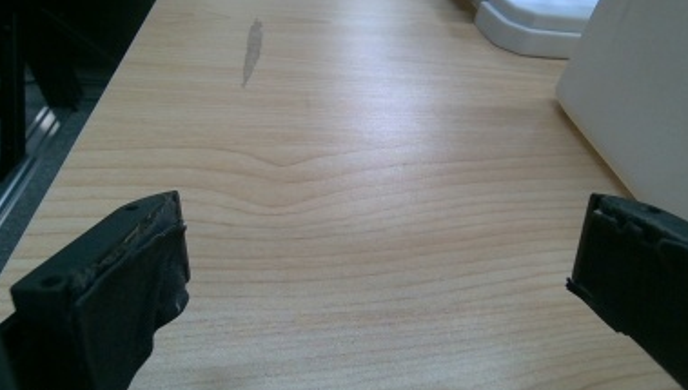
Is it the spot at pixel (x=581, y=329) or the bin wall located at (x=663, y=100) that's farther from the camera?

My answer is the bin wall located at (x=663, y=100).

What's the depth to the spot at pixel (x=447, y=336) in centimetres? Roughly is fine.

Its depth is about 14 centimeters.

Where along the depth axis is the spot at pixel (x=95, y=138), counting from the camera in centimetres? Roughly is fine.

About 20 centimeters from the camera.

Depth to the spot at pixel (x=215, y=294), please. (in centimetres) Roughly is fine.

I'd estimate 15 centimeters.

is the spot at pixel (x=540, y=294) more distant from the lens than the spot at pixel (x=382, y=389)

Yep

